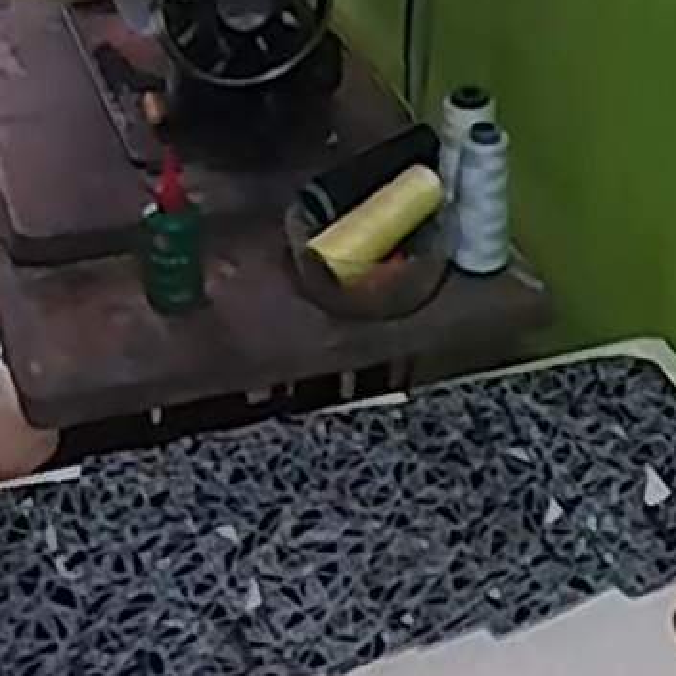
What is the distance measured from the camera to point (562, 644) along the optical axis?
2.527ft

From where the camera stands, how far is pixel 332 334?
1.015 m

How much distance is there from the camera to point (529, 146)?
1.189m

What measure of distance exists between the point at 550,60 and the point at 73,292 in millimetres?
426

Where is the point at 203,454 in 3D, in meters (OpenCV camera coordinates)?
(-0.081, 0.070, 0.863)

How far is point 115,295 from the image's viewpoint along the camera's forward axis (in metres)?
1.062

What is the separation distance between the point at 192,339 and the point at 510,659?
14.18 inches

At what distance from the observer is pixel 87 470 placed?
0.850 meters

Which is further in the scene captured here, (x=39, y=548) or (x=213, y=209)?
(x=213, y=209)

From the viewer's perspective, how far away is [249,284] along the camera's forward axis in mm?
1047

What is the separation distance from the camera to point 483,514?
2.755ft

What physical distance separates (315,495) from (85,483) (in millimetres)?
135

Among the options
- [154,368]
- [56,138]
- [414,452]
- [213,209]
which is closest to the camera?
[414,452]

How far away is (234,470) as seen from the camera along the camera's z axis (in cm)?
86.0

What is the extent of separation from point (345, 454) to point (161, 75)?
0.524m

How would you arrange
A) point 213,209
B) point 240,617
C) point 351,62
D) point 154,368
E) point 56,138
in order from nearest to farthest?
point 240,617 < point 154,368 < point 213,209 < point 56,138 < point 351,62

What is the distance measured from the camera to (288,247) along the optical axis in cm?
106.0

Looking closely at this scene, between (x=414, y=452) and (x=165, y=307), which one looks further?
(x=165, y=307)

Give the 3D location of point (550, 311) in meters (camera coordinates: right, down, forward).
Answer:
(0.162, -0.021, 1.077)

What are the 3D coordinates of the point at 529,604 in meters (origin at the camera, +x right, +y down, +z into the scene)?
(0.105, 0.146, 0.789)

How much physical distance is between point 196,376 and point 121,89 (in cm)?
39.1

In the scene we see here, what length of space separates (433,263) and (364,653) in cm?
36.6
